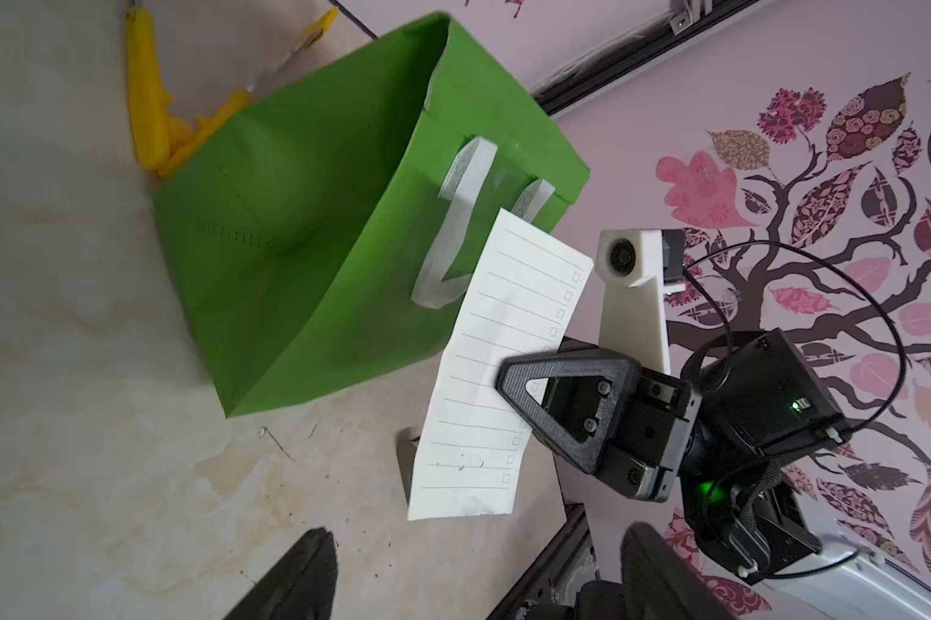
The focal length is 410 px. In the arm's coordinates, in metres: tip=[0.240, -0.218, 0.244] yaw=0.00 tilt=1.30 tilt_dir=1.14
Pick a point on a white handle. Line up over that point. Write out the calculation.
White handle: pixel (455, 233)
Where the gripper would land: (79, 588)
Offset right in the picture ≈ 0.059 m
Offset up in the picture ≈ 0.175 m
Picture right, in the arm's axes = (cos(yaw), sin(yaw)) = (cos(0.00), sin(0.00)) = (1.000, 0.000)
Picture up, in the arm's axes = (-sin(yaw), cos(yaw)) = (0.000, 1.000)
Move = offset right × picture right + offset up × picture up = 0.059 × (1.000, 0.000) + 0.175 × (0.000, 1.000) = (0.059, 0.175) m
Target = tip + move = (0.240, -0.218) + (0.059, 0.175) = (0.299, -0.043) m
Distance to move = √(0.059² + 0.175²) = 0.185 m
Lined up before moving (within 0.02 m)? 0.185 ≥ 0.02, so no
